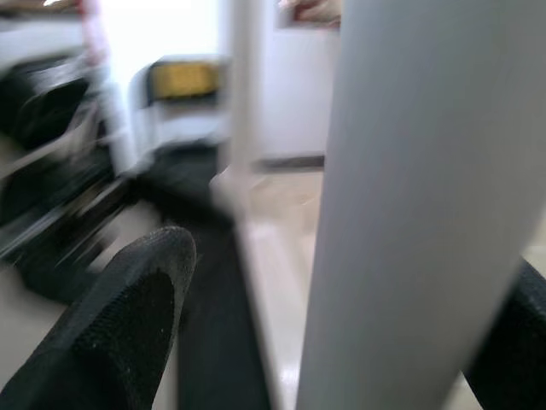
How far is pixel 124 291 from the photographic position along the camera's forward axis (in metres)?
0.06

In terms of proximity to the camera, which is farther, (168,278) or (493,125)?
(168,278)

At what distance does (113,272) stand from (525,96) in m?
0.07

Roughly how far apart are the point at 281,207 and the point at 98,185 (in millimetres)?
231

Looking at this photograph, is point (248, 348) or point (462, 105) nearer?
point (462, 105)

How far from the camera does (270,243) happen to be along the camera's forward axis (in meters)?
0.35

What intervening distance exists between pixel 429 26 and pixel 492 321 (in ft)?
0.18

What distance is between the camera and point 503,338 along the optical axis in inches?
2.47

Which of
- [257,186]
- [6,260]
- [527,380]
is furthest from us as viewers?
[257,186]

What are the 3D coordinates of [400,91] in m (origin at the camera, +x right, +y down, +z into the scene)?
(0.014, -0.012, 0.037)

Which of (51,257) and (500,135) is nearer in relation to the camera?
(500,135)

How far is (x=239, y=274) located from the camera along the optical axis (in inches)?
12.51

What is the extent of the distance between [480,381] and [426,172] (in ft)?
0.17

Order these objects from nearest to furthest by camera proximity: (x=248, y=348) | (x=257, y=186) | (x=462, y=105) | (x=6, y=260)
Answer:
(x=462, y=105) < (x=6, y=260) < (x=248, y=348) < (x=257, y=186)

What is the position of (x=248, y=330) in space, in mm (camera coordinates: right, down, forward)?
(-19, 102, 271)

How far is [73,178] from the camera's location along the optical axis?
0.15 metres

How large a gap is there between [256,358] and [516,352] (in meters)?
0.22

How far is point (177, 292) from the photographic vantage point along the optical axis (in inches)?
3.21

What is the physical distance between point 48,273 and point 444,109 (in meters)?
0.16

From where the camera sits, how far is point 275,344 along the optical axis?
0.839ft

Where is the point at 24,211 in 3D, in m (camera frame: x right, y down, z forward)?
(-0.103, 0.004, 0.141)

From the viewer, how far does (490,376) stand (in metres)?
0.07

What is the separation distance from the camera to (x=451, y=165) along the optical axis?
1.54 inches
